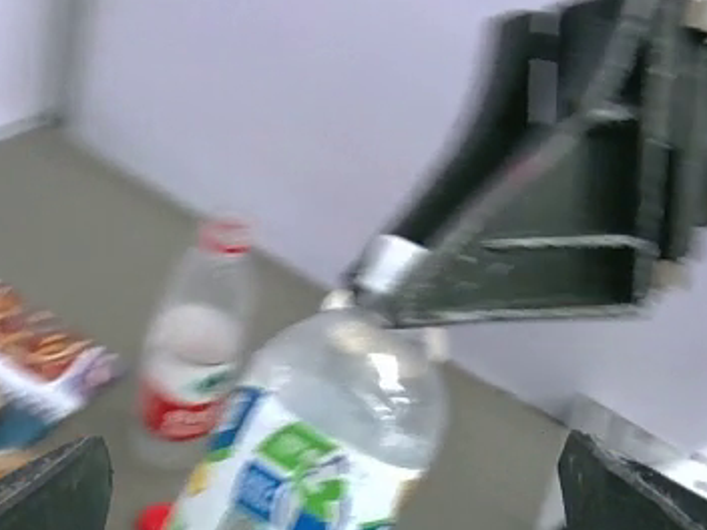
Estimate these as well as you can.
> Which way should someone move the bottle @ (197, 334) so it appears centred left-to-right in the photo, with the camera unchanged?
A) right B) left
A)
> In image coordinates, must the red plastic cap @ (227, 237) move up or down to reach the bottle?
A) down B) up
A)
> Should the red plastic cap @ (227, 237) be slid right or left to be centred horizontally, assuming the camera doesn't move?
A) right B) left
A)
